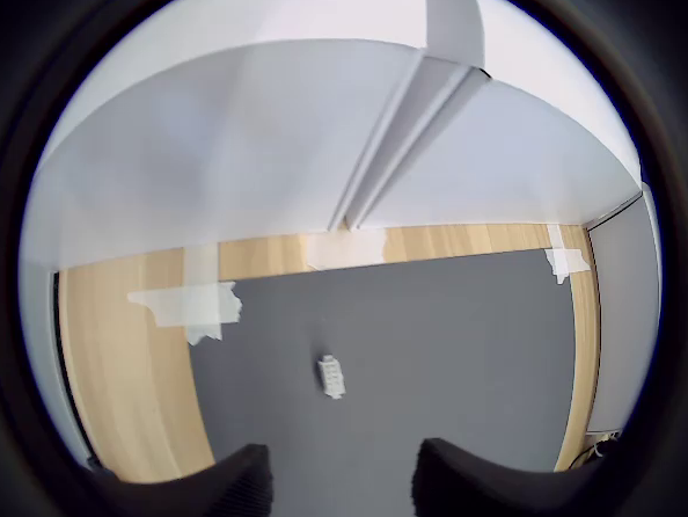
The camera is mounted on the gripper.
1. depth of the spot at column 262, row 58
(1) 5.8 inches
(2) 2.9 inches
2
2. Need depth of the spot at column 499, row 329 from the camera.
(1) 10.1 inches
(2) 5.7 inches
1
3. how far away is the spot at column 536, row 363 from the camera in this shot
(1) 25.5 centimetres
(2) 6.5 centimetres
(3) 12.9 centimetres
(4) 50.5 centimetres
1
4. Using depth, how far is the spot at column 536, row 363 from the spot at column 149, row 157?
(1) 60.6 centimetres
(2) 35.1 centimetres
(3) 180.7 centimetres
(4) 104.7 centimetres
2
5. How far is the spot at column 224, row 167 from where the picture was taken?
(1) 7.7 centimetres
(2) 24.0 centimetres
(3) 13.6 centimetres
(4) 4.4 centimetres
3
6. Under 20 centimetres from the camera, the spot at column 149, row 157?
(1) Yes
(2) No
1
